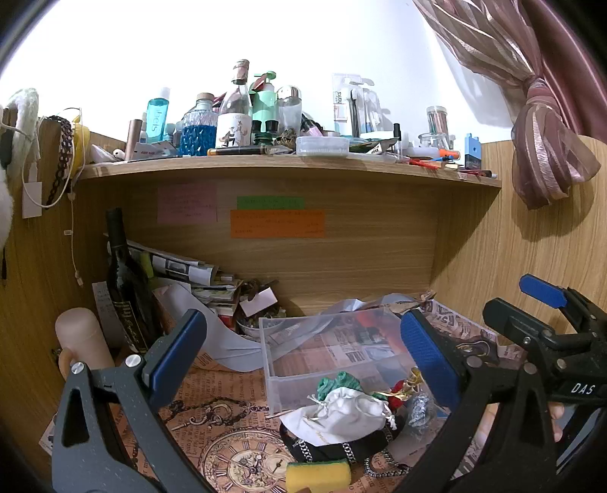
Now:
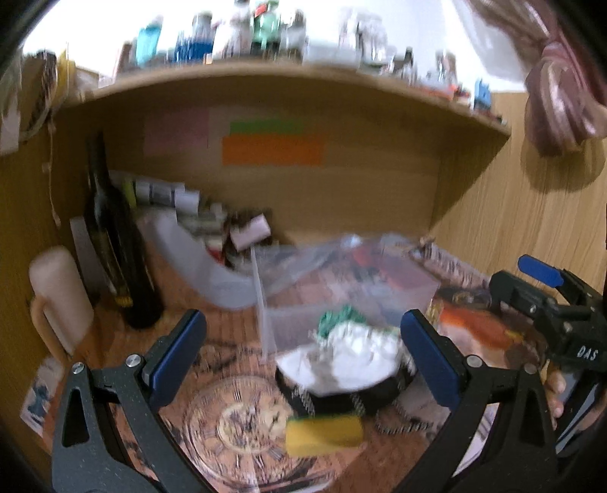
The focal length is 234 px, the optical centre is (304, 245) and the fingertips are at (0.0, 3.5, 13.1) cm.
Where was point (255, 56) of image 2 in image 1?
[254, 146]
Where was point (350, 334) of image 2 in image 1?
[344, 396]
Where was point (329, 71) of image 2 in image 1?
[321, 160]
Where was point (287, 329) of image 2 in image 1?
[291, 390]
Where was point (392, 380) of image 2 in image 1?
[380, 433]
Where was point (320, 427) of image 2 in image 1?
[315, 471]
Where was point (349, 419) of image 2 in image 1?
[342, 464]
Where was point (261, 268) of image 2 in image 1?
[268, 333]
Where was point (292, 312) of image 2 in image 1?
[294, 379]
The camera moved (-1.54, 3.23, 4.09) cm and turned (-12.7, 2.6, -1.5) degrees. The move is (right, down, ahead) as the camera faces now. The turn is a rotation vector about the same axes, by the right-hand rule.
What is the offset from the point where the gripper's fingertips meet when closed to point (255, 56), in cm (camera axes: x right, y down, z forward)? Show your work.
Same point in image 1: (254, 146)
Lens distortion: too large to triangulate
Estimated depth ≈ 18.9 cm
Right of the camera ≈ -5.3 cm
Down from the camera ≈ -20.6 cm
Offset = (right, down, depth) - fingertips = (-5.3, -20.6, 18.9) - (0.0, 3.5, 13.1) = (-5.3, -24.1, 5.8) cm
Between the fingers? no
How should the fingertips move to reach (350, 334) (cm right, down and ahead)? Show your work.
Same point in image 1: (344, 396)
Lens distortion: too large to triangulate
Estimated depth ≈ 20.3 cm
Right of the camera ≈ 4.3 cm
Down from the camera ≈ 8.3 cm
Offset = (right, down, depth) - fingertips = (4.3, 8.3, 20.3) - (0.0, 3.5, 13.1) = (4.3, 4.8, 7.2) cm
Between the fingers? no
